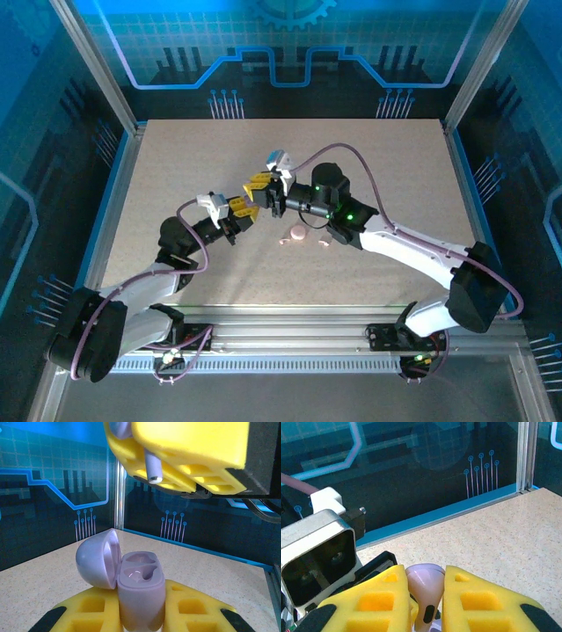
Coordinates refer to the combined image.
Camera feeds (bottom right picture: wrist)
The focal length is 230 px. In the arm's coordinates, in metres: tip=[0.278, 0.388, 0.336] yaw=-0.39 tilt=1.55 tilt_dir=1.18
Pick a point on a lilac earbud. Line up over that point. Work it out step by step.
Lilac earbud: pixel (424, 589)
Where the gripper would land: (426, 579)
Offset right in the image: about 0.000 m
Offset up in the image: about -0.011 m
Image right, in the arm's axes = (cos(yaw), sin(yaw)) = (cos(-0.39), sin(-0.39)) = (0.925, -0.380)
Image up, in the arm's axes = (-sin(yaw), cos(yaw)) = (0.380, 0.925)
Move = offset right * image right + offset up * image up = 0.000 * (0.925, -0.380) + (-0.011) * (0.380, 0.925) = (-0.004, -0.010) m
Target = tip + move = (0.278, 0.388) + (-0.004, -0.010) = (0.274, 0.378) m
Length of the move = sqrt((-0.004)^2 + (-0.010)^2) = 0.011 m
Lined up before the move (within 0.02 m)? 0.011 < 0.02, so yes
